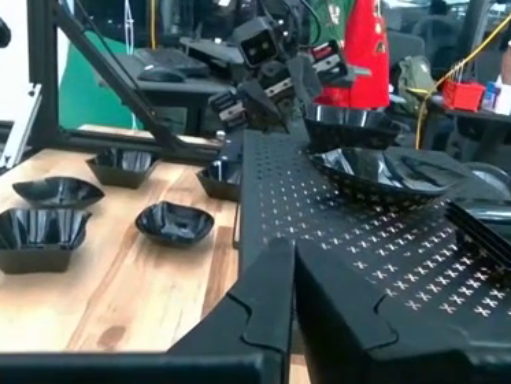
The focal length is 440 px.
Quick one: is the glossy black wavy-edged dish at pixel 32,239 leftward of the tool tip? Return a boolean.
true
my fingertips and the dark rounded plate at pixel 178,225, less than 17 cm apart? Return a boolean.
false
What forward distance along the approach axis separates the fingertips from the glossy black wavy-edged dish at pixel 32,239?
30.4 cm
